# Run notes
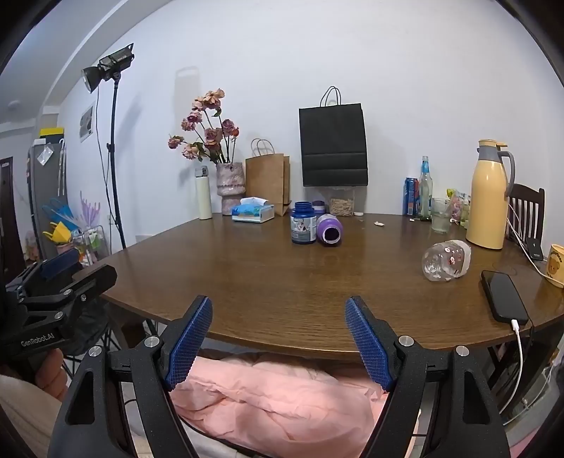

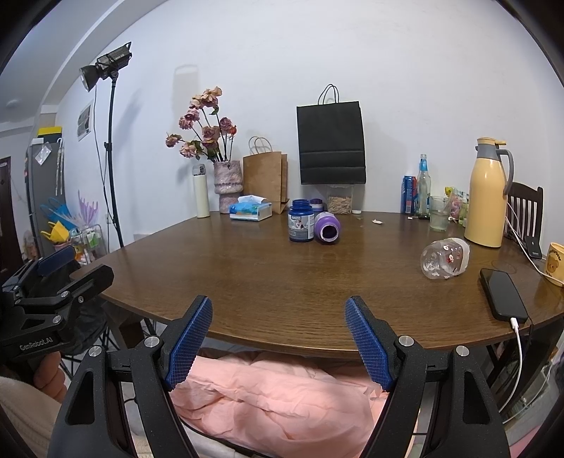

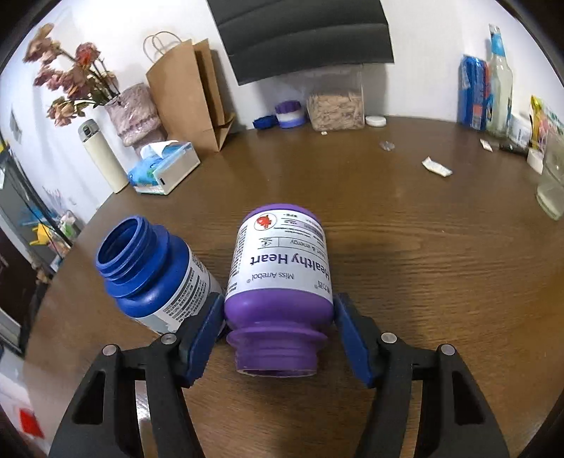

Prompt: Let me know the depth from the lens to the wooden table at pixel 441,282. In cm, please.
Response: Approx. 12.9 centimeters.

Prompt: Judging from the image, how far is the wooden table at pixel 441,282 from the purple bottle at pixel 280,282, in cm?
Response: Approx. 12.7 centimeters.

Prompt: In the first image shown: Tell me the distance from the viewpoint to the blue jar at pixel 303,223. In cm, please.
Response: Approx. 50.5 centimeters.

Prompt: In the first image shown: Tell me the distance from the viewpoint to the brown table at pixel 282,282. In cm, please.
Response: Approx. 34.8 centimeters.

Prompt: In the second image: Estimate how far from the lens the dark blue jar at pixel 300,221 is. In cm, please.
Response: Approx. 50.3 centimeters.

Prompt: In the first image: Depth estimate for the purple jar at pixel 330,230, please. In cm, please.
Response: Approx. 49.6 centimeters.

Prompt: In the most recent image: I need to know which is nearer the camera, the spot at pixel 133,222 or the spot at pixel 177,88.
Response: The spot at pixel 133,222.

